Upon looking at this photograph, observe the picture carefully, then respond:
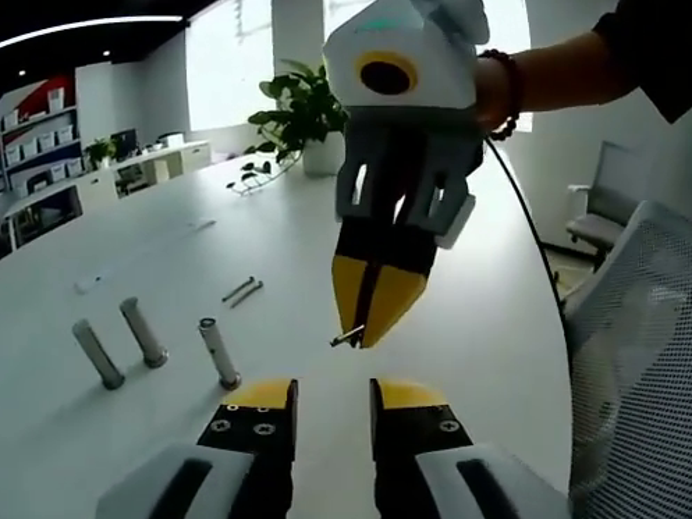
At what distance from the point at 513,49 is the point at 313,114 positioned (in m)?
2.038

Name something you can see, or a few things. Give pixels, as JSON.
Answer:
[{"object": "grey mesh chair", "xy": [659, 370]}]

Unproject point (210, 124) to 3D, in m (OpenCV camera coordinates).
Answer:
(-1.847, -1.865, 3.454)

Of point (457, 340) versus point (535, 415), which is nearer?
point (535, 415)

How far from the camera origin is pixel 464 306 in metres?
0.290

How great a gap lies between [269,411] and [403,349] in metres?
0.180

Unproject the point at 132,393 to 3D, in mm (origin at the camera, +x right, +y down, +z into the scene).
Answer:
(-177, 116, 182)

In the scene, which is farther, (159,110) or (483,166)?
(159,110)

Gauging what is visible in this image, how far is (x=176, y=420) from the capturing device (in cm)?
16.8

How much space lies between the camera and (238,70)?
287.8 centimetres

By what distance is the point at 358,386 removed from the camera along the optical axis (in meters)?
0.210

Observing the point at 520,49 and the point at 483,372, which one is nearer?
the point at 483,372

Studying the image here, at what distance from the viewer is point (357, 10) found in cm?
193.7

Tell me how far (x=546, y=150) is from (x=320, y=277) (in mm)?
2250

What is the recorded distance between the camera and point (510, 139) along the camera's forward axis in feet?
6.111

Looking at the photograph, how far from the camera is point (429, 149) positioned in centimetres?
14.6

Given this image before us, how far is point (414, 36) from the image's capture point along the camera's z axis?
9.1cm

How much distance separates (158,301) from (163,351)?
0.340 ft
